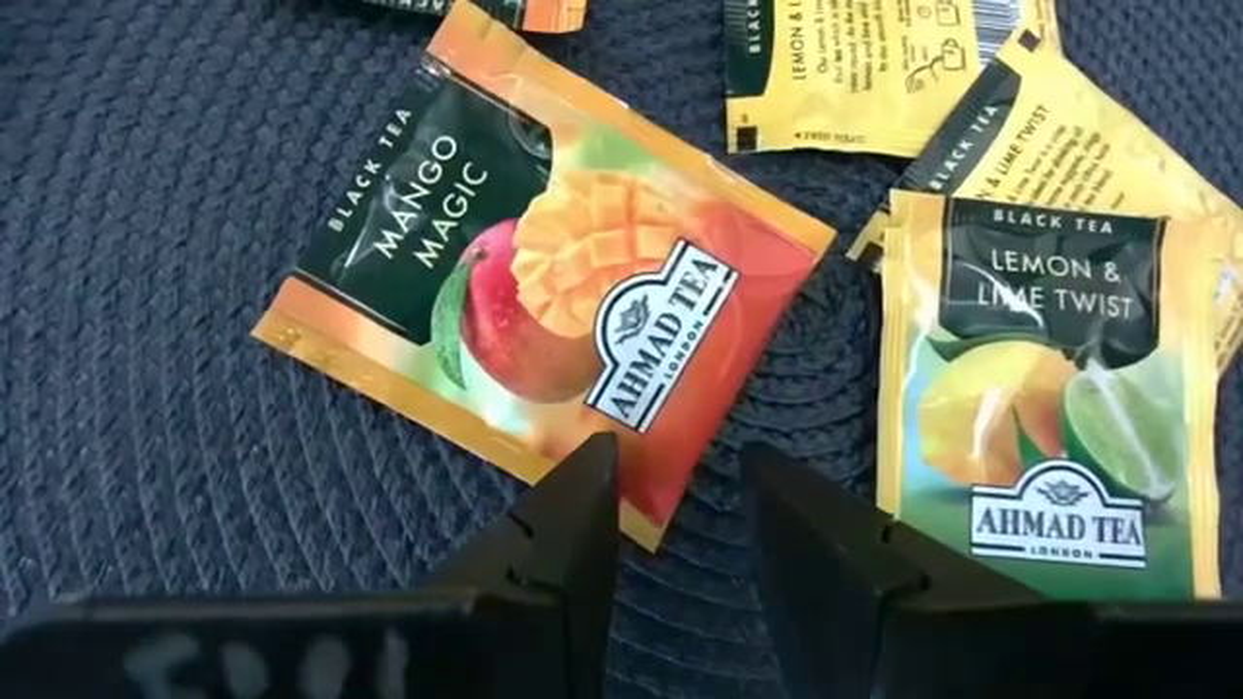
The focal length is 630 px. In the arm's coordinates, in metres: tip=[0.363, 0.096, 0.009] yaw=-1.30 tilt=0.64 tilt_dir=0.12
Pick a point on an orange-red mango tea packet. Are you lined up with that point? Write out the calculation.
Orange-red mango tea packet: at (535, 290)
Where the gripper would land if lowered straight down: (685, 464)
Gap right in the image ≈ -0.026 m
Gap up in the image ≈ 0.028 m
Image right, in the arm's axes = (cos(yaw), sin(yaw)) = (cos(-1.30), sin(-1.30)) = (0.267, -0.964)
Image up, in the arm's axes = (-sin(yaw), cos(yaw)) = (0.964, 0.267)
Move = gap right × image right + gap up × image up = -0.026 × (0.267, -0.964) + 0.028 × (0.964, 0.267) = (0.020, 0.033) m
New position = tip + move = (0.363, 0.096) + (0.020, 0.033) = (0.383, 0.129) m
Distance to move = √(0.020² + 0.033²) = 0.039 m
Lined up (within 0.02 m)? 0.039 ≥ 0.02, so no
